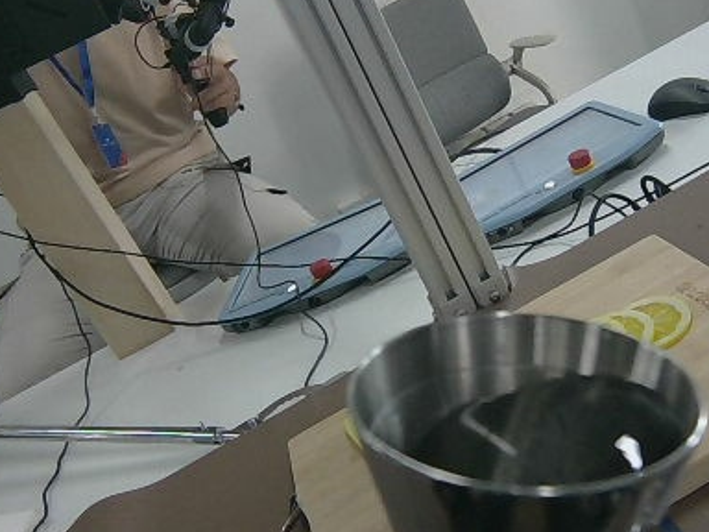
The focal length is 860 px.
Operator: Can you tell me whether the spot at (652, 289) or the spot at (216, 259) is closer to the camera? Answer in JSON.
Robot: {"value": "spot at (652, 289)"}
Operator: How far does the spot at (643, 120) lie from the point of view of this shot? (in cm) Answer in JSON.
Robot: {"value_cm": 110.2}
Operator: Say the depth of the spot at (309, 294). (in cm) Answer in JSON.
Robot: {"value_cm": 114.7}
Operator: What distance separates the spot at (309, 294) from the spot at (135, 346)? (in cm) Answer in JSON.
Robot: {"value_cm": 33.6}
Operator: What distance is the spot at (135, 346) from the camera at? (in cm) Answer in JSON.
Robot: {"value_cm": 133.6}
Operator: how far away is the spot at (582, 176) from the camera in this shot
(in cm) Answer in JSON.
Robot: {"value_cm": 104.9}
